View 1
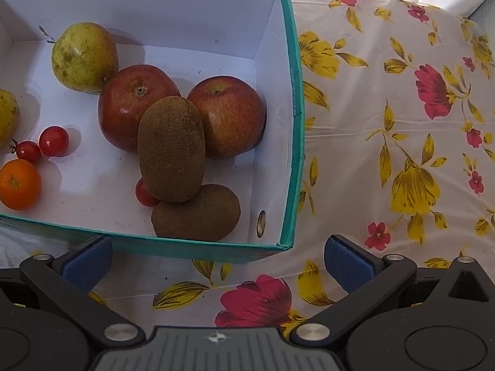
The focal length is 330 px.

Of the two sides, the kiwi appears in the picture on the left.
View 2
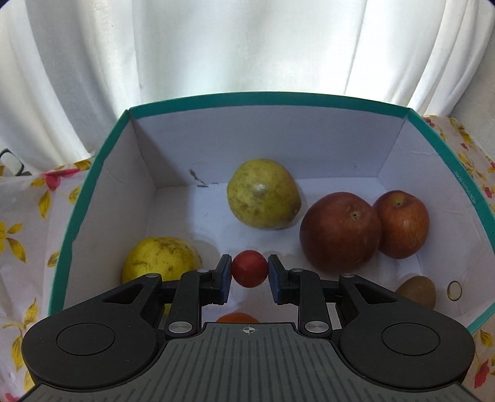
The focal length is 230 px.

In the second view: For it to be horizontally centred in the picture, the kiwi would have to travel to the left.
